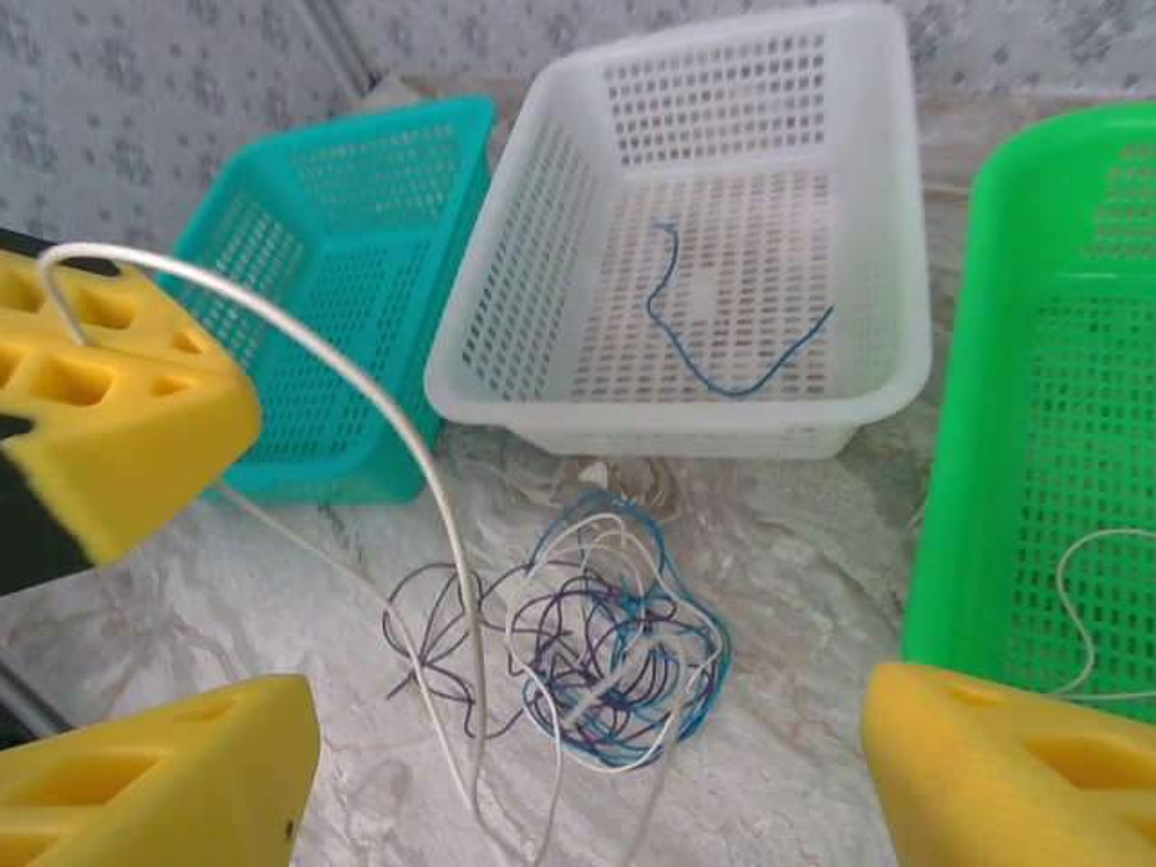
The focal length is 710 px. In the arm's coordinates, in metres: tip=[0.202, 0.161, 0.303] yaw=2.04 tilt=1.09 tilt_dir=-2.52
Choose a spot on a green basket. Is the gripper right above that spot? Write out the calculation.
Green basket: at (1044, 456)
Spot straight below the gripper: below the image
Offset right in the image ≈ 0.178 m
Offset up in the image ≈ 0.182 m
Image right, in the arm's axes = (cos(yaw), sin(yaw)) = (cos(2.04), sin(2.04)) = (-0.452, 0.892)
Image up, in the arm's axes = (-sin(yaw), cos(yaw)) = (-0.892, -0.452)
Move = offset right * image right + offset up * image up = 0.178 * (-0.452, 0.892) + 0.182 * (-0.892, -0.452) = (-0.243, 0.077) m
Target = tip + move = (0.202, 0.161) + (-0.243, 0.077) = (-0.041, 0.238) m
Length of the move = sqrt((-0.243)^2 + 0.077^2) = 0.255 m
Lined up (within 0.02 m)? 0.255 >= 0.02, so no
